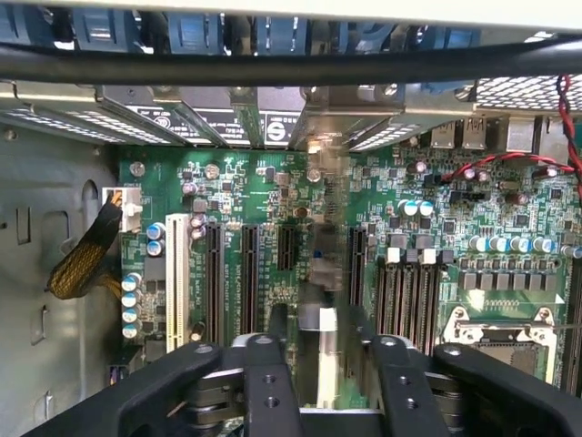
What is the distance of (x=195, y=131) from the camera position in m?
0.16

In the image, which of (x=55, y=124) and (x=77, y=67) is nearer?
(x=77, y=67)

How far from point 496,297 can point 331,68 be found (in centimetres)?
20.5

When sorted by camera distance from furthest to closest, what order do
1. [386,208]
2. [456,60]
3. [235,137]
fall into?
[386,208] → [235,137] → [456,60]

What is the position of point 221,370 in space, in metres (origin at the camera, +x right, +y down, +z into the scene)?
(-0.019, 0.040, 0.098)

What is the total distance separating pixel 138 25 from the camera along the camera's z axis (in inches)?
3.24

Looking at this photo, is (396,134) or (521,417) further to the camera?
(396,134)

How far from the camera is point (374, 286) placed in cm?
21.6

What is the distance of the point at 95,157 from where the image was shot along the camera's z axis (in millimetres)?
189

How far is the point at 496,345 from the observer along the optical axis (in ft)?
0.72

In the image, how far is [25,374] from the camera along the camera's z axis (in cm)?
14.1

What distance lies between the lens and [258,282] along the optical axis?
209mm

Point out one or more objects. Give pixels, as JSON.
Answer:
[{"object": "gpu", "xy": [321, 291]}]

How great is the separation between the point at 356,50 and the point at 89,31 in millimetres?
62

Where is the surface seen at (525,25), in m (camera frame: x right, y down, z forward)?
(0.038, -0.032, 0.057)

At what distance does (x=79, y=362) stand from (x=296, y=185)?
0.483 ft

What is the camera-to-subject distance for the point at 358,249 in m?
0.20

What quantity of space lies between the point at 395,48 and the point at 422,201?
0.13 meters
